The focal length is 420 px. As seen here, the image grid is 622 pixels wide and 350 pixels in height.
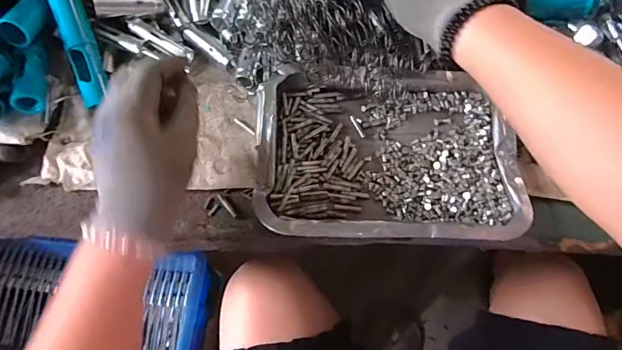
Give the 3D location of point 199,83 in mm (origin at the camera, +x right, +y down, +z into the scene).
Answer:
(-125, -103, 471)

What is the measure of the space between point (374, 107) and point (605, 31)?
0.263 m

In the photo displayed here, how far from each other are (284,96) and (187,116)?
0.132 metres

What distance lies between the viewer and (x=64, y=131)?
0.443 m

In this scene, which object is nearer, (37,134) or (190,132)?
(190,132)

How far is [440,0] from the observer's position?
350mm

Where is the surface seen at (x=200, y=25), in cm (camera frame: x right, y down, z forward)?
(-12.7, -17.2, 48.2)

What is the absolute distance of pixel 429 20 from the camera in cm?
35.4

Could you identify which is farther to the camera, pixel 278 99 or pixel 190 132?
pixel 278 99

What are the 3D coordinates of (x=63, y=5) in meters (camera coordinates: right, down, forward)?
(-0.252, -0.173, 0.427)

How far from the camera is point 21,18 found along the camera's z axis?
409 millimetres

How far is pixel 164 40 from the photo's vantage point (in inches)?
18.17

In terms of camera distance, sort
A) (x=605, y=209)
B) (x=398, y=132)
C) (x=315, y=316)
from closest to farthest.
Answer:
(x=605, y=209) → (x=398, y=132) → (x=315, y=316)

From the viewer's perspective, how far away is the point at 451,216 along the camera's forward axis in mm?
398

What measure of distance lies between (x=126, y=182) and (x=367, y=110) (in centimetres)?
25.6

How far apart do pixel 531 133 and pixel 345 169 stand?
170 millimetres

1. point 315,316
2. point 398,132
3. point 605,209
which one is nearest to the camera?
point 605,209

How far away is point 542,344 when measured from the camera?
1.544ft

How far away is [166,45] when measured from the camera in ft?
1.513

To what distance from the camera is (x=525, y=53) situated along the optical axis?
12.27 inches

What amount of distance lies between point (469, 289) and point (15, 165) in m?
0.930

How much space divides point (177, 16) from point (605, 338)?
1.954 ft
